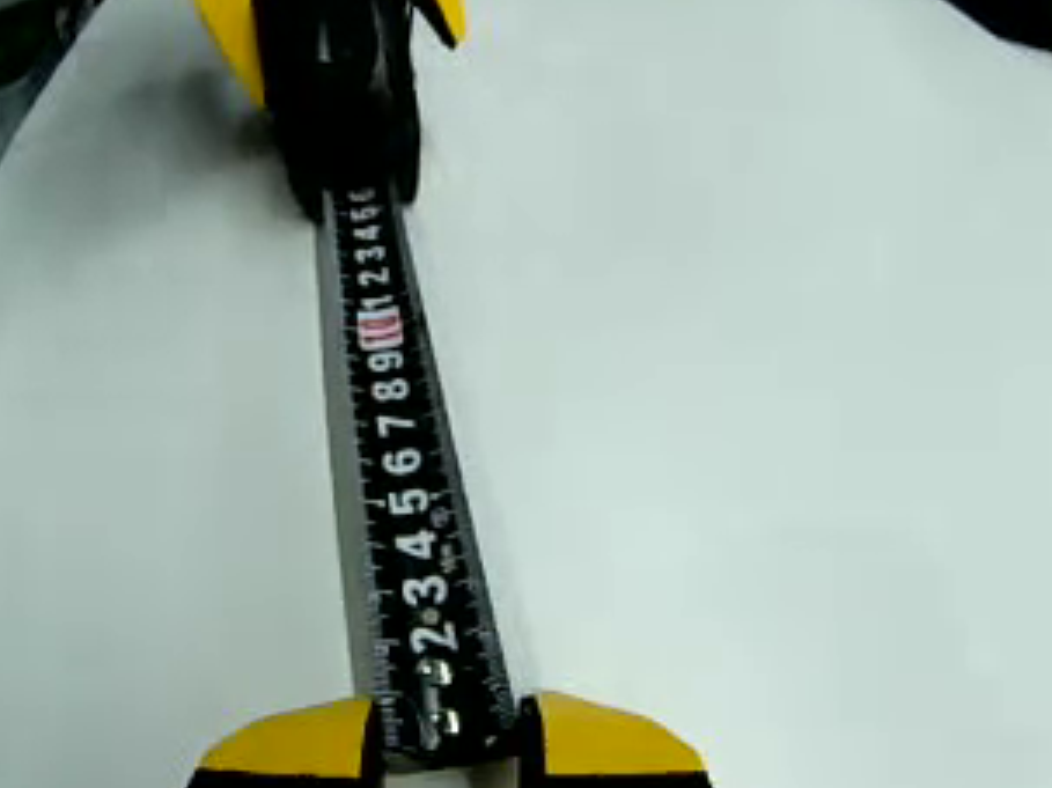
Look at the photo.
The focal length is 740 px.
[request] Test: the tape measure width greater than 2in? Return JSON.
[reply] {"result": false}
[request] Compute the depth of the tape measure in camera coordinates. I need it in inches. Return JSON.
[reply] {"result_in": 4.6}
